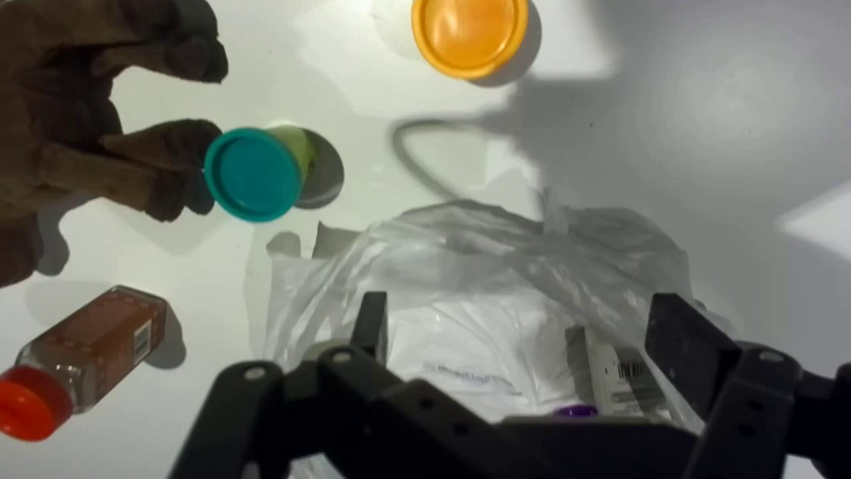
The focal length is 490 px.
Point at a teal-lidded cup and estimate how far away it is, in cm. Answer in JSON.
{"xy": [258, 163], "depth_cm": 25.6}
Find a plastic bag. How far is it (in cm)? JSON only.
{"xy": [494, 278], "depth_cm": 31.5}
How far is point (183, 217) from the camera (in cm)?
33.2
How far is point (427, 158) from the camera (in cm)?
29.6
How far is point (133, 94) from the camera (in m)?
0.301
